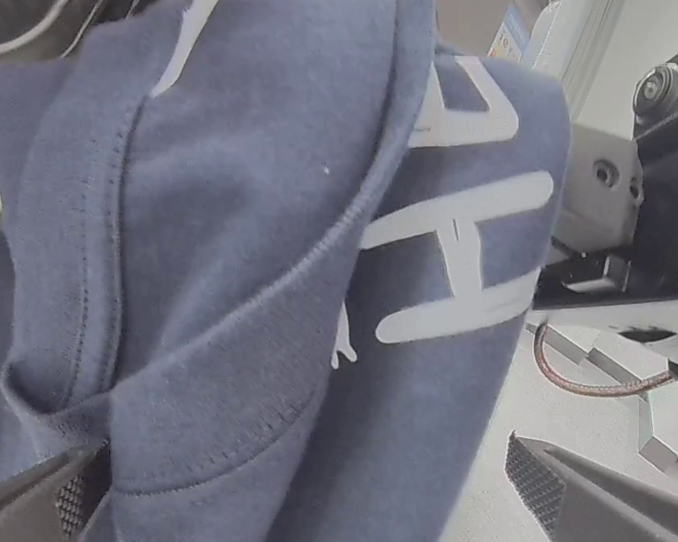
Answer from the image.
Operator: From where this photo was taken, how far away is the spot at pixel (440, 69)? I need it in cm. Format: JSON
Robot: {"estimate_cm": 7.9}
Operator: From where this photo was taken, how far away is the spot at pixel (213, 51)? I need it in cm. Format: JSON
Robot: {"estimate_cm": 7.3}
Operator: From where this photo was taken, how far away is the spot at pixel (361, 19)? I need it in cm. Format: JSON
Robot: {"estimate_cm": 7.4}
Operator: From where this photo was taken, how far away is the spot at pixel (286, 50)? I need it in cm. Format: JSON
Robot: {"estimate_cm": 7.2}
